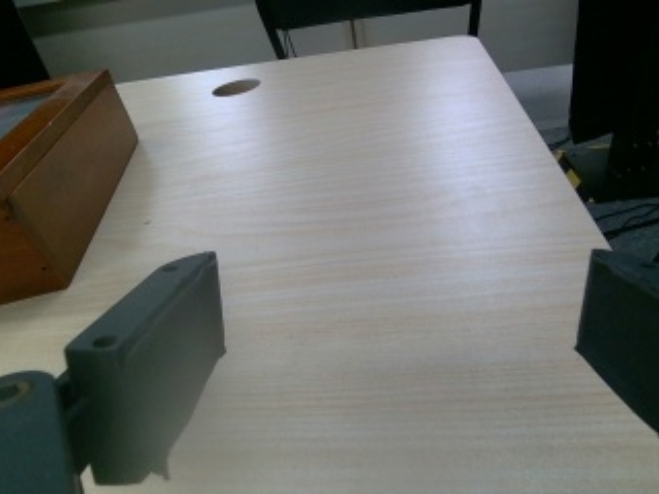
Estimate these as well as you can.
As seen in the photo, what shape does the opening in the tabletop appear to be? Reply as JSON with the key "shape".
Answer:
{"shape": "oval"}
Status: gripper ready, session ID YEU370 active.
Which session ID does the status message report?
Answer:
The reported session ID is YEU370.
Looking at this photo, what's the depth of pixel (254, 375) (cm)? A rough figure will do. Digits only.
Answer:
17
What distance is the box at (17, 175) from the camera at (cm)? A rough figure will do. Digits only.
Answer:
22
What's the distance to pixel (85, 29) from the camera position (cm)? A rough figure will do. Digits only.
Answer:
162
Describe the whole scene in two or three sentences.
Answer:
A light wood-grain table fills most of the view, with a brown wooden box at the left and an opening in the tabletop near the far edge. Two dark gripper fingers reach in from the lower left and right. Beyond the table are a dark-framed object, a black object and some cables on the floor.
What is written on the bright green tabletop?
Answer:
The tabletop is pale wood-grain, not green, and no writing is visible on it.
